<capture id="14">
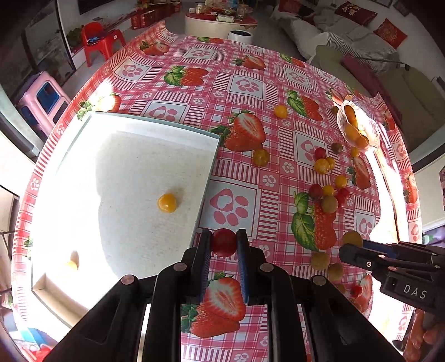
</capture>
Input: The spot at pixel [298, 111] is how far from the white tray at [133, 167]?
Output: roughly 304 millimeters
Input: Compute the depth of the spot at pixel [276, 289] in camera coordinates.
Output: roughly 61 millimeters
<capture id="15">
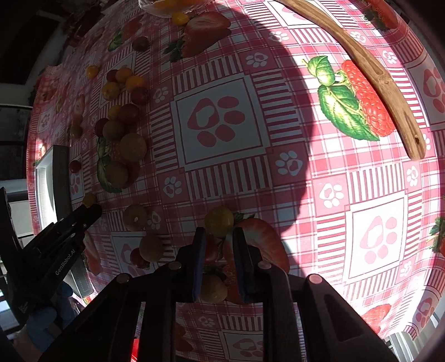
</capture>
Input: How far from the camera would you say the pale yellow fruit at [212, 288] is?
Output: roughly 123 millimeters
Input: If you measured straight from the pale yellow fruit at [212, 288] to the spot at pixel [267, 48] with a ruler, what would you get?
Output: roughly 212 millimeters
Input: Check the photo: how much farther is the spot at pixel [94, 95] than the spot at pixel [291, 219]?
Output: roughly 71 millimeters
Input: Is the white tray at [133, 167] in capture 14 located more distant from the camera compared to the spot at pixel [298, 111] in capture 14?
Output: nope
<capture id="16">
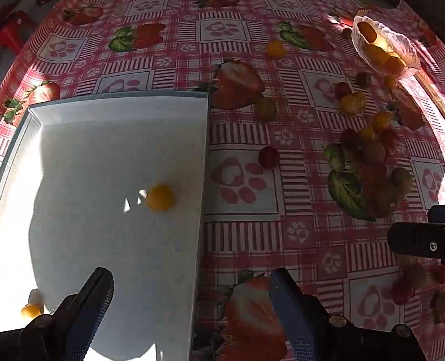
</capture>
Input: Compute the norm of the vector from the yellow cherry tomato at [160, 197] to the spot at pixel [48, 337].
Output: roughly 144 millimeters
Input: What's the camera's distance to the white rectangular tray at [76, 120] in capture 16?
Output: roughly 240 millimeters
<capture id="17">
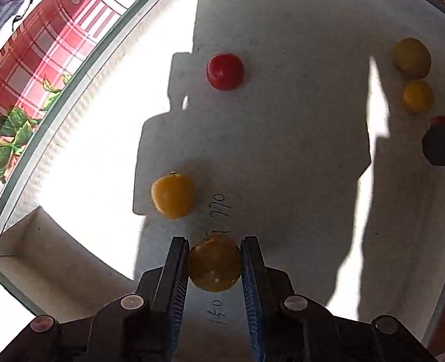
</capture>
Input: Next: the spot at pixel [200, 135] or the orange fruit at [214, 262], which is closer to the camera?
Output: the orange fruit at [214, 262]
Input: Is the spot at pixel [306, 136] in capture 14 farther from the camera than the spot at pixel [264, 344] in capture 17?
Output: yep
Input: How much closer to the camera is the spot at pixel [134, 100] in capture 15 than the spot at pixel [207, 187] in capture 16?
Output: 71 millimeters
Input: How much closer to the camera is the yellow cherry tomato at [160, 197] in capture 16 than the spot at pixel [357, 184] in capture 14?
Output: 65 millimeters
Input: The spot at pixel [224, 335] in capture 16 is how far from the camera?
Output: roughly 163 millimeters
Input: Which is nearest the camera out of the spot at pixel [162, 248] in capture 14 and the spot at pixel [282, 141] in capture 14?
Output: the spot at pixel [162, 248] in capture 14
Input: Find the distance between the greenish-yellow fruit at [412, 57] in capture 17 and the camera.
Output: roughly 154 millimeters
